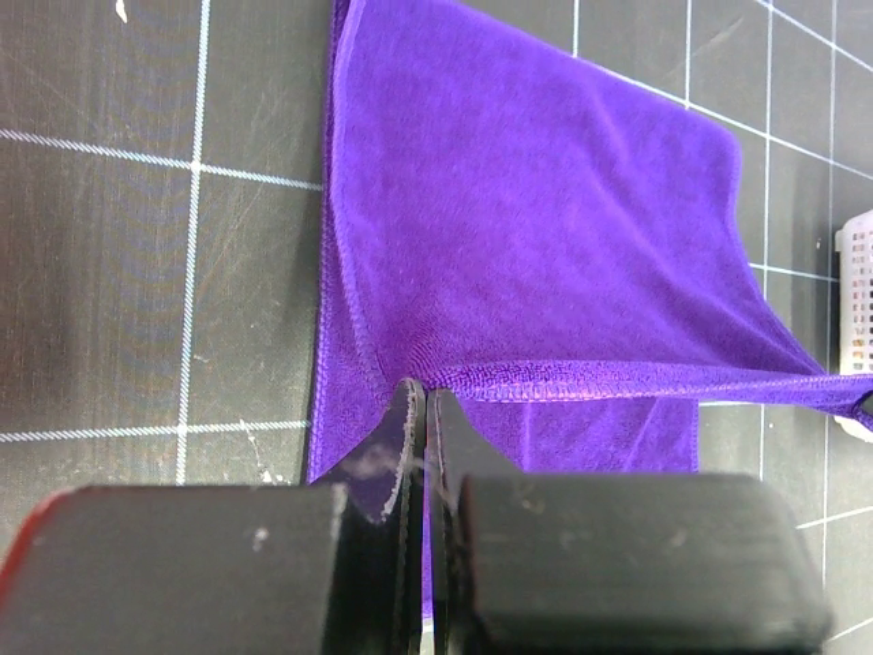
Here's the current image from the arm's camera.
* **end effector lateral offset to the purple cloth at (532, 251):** 5 cm right.
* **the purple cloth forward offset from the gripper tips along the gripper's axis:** 13 cm.
